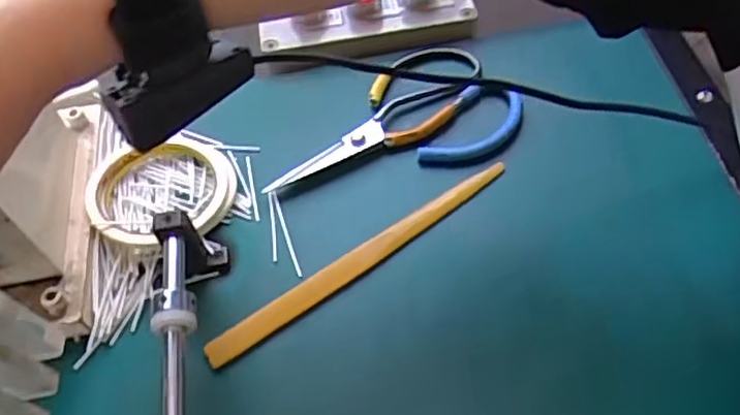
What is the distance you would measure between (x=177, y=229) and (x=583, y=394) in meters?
0.285

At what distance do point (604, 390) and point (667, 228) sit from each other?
0.117 metres

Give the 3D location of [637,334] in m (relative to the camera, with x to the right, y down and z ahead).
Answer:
(0.180, 0.086, 0.447)

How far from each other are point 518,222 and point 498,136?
6.5 centimetres

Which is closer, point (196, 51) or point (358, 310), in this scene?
point (196, 51)

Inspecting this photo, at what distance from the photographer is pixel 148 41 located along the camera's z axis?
27.1 centimetres

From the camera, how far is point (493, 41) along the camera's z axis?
536mm

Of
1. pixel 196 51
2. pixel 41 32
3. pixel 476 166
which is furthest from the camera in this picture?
pixel 476 166

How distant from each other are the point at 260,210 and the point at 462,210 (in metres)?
0.136

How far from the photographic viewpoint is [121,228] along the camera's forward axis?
0.428m

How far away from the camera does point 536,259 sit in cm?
45.0

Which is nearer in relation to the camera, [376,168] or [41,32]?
[41,32]

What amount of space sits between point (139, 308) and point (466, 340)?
21.2 centimetres

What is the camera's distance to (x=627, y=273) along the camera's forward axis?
1.475 feet

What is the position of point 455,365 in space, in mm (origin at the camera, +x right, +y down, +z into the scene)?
(56, 105, 438)

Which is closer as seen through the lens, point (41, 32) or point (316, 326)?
point (41, 32)

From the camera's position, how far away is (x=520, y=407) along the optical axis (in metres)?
0.442

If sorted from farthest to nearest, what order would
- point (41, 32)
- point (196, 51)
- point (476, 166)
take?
1. point (476, 166)
2. point (196, 51)
3. point (41, 32)

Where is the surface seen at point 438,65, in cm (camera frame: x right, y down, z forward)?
(5.5, -11.3, 52.8)

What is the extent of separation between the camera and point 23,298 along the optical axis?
411mm

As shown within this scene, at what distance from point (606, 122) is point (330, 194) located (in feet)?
0.641

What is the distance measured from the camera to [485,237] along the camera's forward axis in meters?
0.445

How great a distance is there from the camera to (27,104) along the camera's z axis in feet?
0.851
